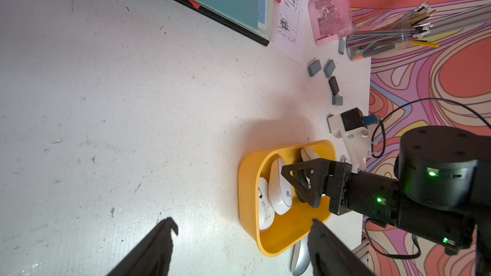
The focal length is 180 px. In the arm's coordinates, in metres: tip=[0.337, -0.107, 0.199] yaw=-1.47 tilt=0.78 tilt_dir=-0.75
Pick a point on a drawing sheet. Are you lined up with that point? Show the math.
Drawing sheet: at (290, 20)
Going straight down, the gripper lands at: (157, 171)
Offset right in the picture: about 0.270 m
Offset up in the picture: about 0.280 m
Picture right, in the arm's axes = (cos(yaw), sin(yaw)) = (cos(-1.47), sin(-1.47)) = (0.101, -0.995)
Picture up, in the arm's axes = (-sin(yaw), cos(yaw)) = (0.995, 0.101)
Move = offset right * picture right + offset up * picture up = 0.270 * (0.101, -0.995) + 0.280 * (0.995, 0.101) = (0.306, -0.240) m
New position = tip + move = (0.337, -0.107) + (0.306, -0.240) = (0.643, -0.347) m
Distance to move = sqrt(0.306^2 + (-0.240)^2) = 0.389 m
Lined up (within 0.02 m)? 0.389 >= 0.02, so no
